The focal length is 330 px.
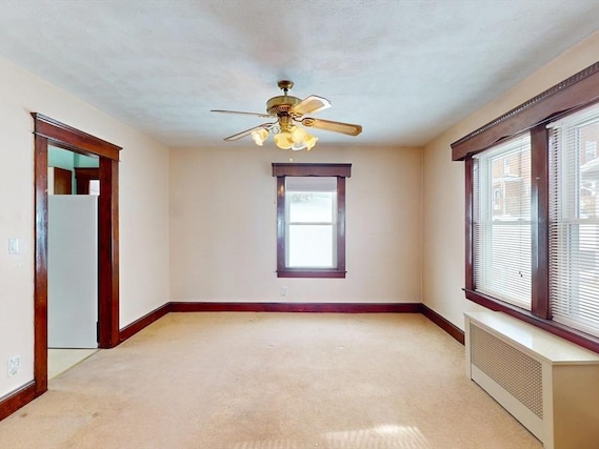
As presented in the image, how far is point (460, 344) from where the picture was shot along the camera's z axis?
368 centimetres

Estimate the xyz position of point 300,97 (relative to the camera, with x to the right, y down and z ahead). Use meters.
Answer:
(0.01, -1.16, 2.99)

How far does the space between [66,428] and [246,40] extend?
281 cm

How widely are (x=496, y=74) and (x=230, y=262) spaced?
4029 mm

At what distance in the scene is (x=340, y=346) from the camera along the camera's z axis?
364 cm

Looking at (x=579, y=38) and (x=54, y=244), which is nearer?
(x=579, y=38)

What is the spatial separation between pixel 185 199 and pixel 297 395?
351 cm

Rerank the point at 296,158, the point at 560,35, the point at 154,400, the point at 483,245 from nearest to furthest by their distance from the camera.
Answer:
the point at 560,35 < the point at 154,400 < the point at 483,245 < the point at 296,158

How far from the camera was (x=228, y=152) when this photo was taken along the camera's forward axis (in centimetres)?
505

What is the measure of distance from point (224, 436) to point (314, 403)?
2.30ft

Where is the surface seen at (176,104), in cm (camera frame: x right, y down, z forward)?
(-120, -117, 321)

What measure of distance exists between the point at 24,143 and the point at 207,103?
4.87ft

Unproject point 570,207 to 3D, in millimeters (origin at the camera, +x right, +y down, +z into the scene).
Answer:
(1892, -118, 2284)

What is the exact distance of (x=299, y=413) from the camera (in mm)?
2346

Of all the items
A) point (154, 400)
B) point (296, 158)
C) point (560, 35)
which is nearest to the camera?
point (560, 35)

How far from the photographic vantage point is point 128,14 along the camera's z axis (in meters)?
1.82

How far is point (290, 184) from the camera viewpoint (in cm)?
507

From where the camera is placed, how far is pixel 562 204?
92.1 inches

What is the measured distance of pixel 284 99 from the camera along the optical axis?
8.15 feet

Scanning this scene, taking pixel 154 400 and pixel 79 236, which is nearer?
pixel 154 400

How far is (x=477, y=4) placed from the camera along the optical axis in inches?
67.9

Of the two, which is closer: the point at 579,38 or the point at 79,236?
the point at 579,38

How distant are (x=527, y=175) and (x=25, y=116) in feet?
13.3
